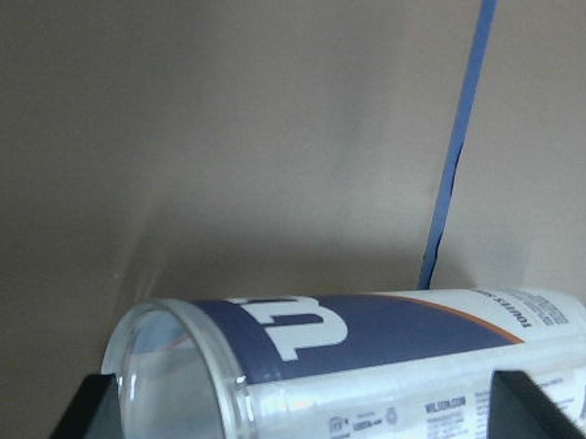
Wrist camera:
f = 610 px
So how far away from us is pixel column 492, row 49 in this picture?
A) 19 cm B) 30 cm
B)
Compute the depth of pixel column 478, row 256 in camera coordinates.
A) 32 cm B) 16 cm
A)
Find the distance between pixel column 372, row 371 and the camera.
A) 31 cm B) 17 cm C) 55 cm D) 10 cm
B)
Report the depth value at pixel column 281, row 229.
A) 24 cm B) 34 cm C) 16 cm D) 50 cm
A)
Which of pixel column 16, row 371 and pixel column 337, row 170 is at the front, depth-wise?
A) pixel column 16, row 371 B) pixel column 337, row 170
A)
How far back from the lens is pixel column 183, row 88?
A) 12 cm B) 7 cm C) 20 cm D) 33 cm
C)
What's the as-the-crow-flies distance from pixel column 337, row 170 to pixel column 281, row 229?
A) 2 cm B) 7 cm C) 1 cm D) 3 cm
D)
